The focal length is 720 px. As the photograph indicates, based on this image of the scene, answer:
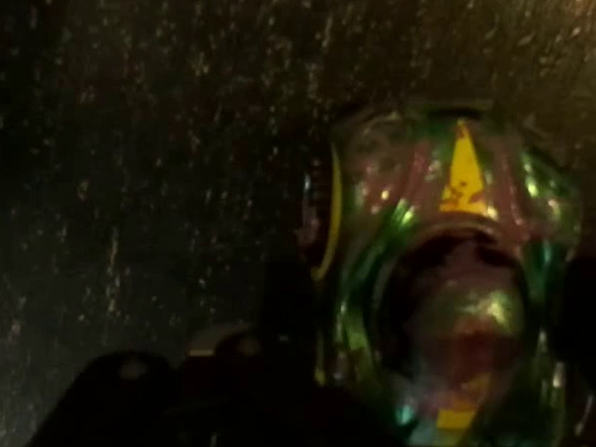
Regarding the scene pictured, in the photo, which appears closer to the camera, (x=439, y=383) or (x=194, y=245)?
(x=439, y=383)

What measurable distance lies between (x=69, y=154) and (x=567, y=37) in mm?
124

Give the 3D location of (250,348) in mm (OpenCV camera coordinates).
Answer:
(-8, 21, 122)

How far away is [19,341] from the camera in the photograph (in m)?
0.180

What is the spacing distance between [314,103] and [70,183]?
2.41 inches

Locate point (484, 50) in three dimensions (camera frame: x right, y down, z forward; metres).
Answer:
(0.045, -0.042, 0.175)

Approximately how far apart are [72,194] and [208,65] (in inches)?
1.75

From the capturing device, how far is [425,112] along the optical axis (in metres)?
0.158

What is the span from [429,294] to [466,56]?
6.5cm

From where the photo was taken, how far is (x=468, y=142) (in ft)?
0.503

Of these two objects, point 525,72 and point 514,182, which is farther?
point 525,72

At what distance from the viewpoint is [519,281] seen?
14.7 centimetres

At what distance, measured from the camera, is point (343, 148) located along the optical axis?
15.8cm

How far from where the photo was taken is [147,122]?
0.561 feet

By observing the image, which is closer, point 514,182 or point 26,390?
point 514,182

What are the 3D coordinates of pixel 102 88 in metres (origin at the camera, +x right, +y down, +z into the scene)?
(-0.046, -0.031, 0.168)

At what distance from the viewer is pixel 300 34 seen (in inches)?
6.69

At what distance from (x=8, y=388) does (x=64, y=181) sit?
55mm

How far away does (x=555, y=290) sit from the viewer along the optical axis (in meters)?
0.154

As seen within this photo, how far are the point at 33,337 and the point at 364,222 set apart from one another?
0.089 meters

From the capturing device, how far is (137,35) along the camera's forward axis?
16.6 centimetres
